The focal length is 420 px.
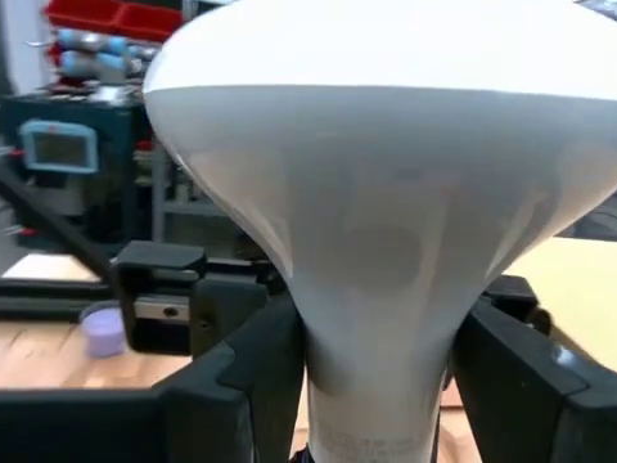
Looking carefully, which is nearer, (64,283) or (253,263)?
(253,263)

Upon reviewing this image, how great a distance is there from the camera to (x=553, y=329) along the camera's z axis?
60.0 cm

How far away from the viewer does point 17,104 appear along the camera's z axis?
211.9 cm

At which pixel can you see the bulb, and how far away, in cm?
(401, 193), 5.9 cm

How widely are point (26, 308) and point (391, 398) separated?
0.559 metres

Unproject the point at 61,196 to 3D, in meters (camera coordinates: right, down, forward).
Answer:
(-1.321, -0.190, 2.314)

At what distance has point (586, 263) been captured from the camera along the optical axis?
2.849 ft

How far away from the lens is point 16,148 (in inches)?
86.39

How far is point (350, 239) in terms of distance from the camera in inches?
2.63

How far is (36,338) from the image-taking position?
1.609 feet

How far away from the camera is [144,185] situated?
240.3 centimetres

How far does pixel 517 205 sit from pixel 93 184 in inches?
99.96

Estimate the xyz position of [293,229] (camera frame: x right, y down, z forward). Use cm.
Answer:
(-0.2, 0.0, 6.9)

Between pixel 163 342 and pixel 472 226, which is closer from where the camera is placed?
pixel 472 226

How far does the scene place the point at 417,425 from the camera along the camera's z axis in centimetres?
9.3

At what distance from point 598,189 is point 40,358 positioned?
539 mm

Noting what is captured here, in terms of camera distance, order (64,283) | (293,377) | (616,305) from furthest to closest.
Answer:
(616,305) → (64,283) → (293,377)

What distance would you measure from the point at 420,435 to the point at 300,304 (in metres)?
0.044
